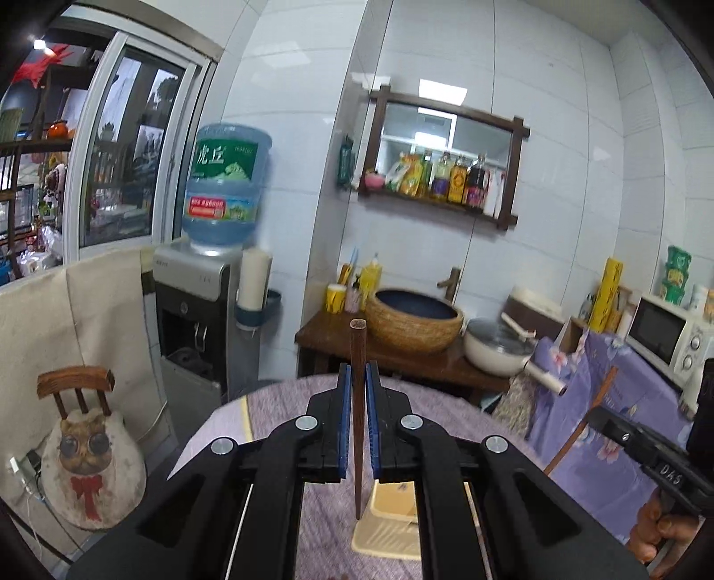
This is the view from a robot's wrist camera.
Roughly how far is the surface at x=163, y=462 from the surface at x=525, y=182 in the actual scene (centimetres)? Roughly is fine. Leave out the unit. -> 212
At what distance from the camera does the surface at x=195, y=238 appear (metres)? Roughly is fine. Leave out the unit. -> 0.74
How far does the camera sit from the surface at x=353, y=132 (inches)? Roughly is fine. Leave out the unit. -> 39
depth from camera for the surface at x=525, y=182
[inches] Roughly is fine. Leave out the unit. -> 41
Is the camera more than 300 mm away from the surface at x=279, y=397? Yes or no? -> yes
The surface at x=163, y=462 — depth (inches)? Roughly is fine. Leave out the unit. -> 33
